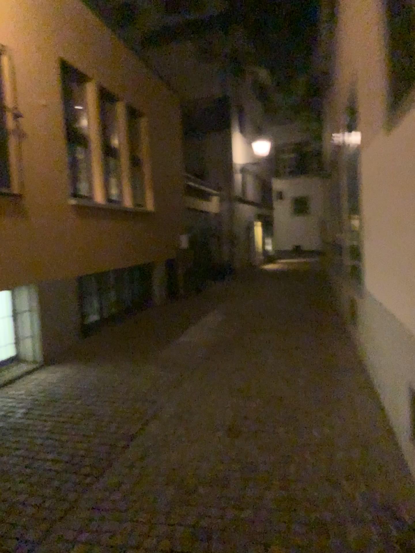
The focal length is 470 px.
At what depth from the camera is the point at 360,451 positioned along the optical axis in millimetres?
3127

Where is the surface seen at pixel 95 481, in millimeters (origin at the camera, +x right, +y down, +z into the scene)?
(-723, 1372, 3021)

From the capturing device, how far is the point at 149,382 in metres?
4.96

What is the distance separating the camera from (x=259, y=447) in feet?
10.9

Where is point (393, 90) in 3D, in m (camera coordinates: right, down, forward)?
(1.26, -1.21, 3.14)

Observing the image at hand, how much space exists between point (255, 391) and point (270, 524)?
209cm

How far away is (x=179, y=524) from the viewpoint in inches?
98.3

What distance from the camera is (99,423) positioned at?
3.94m

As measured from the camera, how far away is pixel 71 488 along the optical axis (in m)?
2.95

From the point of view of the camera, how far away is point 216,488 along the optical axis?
2.82 meters

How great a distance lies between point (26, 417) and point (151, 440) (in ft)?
4.16

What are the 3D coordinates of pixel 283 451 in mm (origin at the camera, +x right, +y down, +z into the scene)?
(530, 1252, 3219)

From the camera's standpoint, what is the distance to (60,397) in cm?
454

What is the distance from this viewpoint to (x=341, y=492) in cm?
265
